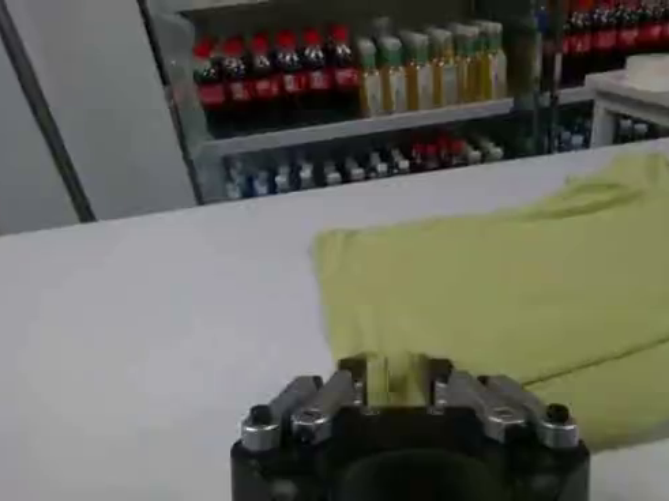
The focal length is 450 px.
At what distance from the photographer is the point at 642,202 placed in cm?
43.7

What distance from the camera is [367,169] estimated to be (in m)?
1.38

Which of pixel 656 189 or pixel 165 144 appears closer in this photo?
pixel 656 189

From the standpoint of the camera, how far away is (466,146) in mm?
1370

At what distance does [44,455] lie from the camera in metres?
0.27

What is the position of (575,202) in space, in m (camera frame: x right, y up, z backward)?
(0.246, 0.049, -0.441)

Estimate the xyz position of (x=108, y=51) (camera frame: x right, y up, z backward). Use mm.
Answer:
(-816, 723, -1693)

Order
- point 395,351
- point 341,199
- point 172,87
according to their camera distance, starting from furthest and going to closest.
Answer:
point 172,87
point 341,199
point 395,351

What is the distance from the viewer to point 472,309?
0.33 m

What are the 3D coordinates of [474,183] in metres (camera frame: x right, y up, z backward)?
(0.174, 0.083, -0.547)

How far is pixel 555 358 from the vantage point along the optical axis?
10.61 inches

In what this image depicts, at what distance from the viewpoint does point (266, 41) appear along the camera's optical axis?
48.98 inches

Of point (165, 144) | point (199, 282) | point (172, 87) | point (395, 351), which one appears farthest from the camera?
point (165, 144)

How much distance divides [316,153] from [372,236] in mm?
1087

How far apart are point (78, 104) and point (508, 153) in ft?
5.19

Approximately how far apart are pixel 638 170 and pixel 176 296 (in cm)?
52.7

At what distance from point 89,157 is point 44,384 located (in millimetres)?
1766

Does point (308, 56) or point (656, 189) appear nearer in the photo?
point (656, 189)

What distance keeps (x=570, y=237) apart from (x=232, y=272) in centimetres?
31.9

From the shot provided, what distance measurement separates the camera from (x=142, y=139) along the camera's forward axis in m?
1.83

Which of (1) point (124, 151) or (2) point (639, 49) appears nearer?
(2) point (639, 49)

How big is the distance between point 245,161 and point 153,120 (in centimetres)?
52.2

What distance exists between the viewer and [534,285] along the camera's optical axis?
0.34m
